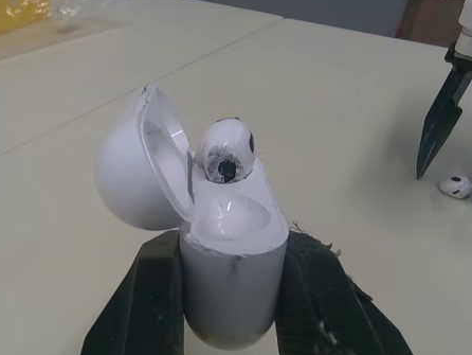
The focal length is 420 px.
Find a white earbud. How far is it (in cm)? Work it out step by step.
Pixel: (457, 185)
Edges: (439, 187), (471, 187)
Size in the image = 471 − 439 = 32 px
True size ≈ 2.2 cm
Depth = focal length × true size / size in the image = 420 × 2.2 / 32 = 28.9 cm
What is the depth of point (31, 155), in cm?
28.6
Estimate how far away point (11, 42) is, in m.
0.478
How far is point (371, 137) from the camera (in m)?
0.327
